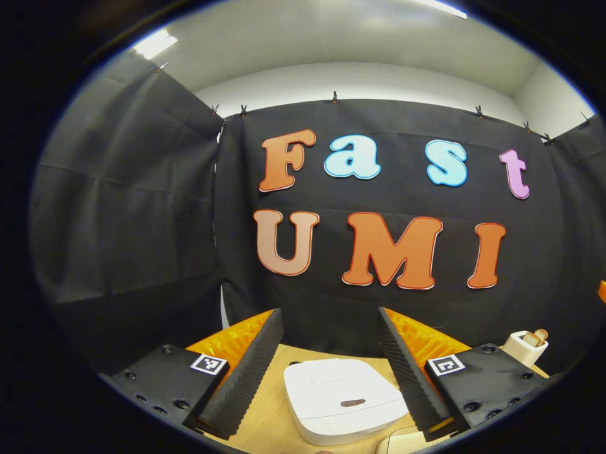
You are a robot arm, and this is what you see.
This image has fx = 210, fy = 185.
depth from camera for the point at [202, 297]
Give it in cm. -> 82.4
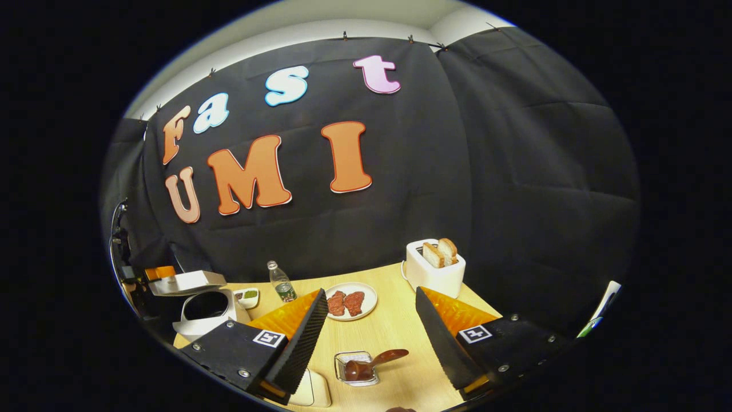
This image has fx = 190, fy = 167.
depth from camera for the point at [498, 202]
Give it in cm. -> 61.1
